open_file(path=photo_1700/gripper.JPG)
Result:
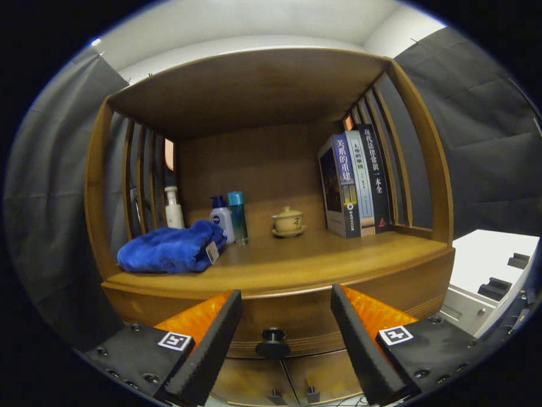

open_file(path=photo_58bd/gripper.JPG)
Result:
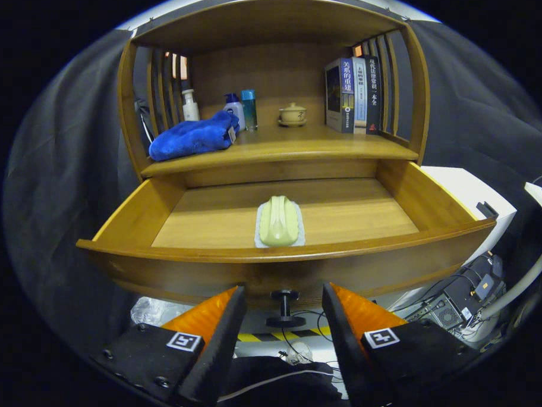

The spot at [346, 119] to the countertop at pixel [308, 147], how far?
20.0 cm
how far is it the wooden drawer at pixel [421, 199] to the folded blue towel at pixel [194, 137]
45.6 cm
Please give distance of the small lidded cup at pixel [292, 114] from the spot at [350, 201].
34.7 cm
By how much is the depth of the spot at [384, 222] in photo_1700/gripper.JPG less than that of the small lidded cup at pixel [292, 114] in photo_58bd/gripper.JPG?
14.8 cm
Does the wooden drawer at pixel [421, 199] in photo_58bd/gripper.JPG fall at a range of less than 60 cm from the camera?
yes
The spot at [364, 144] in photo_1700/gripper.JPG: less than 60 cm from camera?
yes
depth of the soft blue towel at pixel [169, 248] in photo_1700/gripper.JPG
26.8 cm
